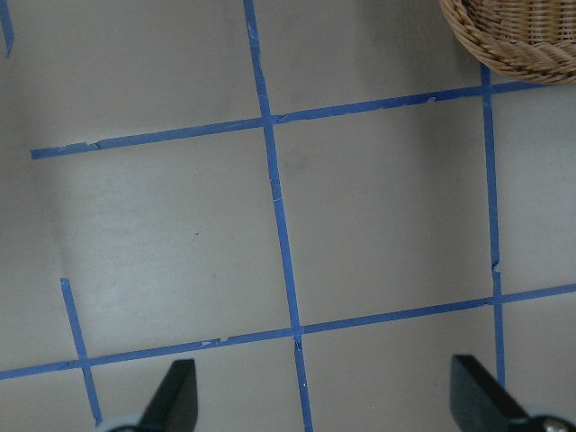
Checking: how far is the surface at column 172, row 89 from my camera right now (cm)? Roughly is fine. Say it as you would aloud. forty-three centimetres
What distance is the surface at column 508, row 364 from the camera at (cm)? Roughly is fine. Say it as you would aloud. fifty centimetres
How far are the wicker basket at pixel column 512, row 40 and the surface at column 453, row 372 from each other (cm)? Roughly is fine. Say it as you would aloud. If it isn't there, say "can't see it". forty centimetres
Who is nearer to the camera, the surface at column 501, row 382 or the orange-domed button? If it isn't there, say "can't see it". can't see it
